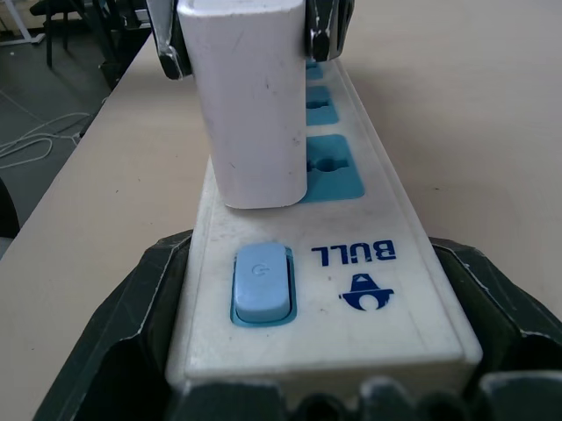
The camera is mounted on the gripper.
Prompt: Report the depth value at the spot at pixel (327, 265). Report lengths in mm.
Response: 74 millimeters

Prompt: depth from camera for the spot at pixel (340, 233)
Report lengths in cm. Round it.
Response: 8 centimeters

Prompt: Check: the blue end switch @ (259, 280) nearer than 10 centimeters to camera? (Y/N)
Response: Y

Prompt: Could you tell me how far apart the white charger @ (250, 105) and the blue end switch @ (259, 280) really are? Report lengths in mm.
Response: 36 millimeters

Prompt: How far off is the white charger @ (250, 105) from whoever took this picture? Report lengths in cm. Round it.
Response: 7 centimeters

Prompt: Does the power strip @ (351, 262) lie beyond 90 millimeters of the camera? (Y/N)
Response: N

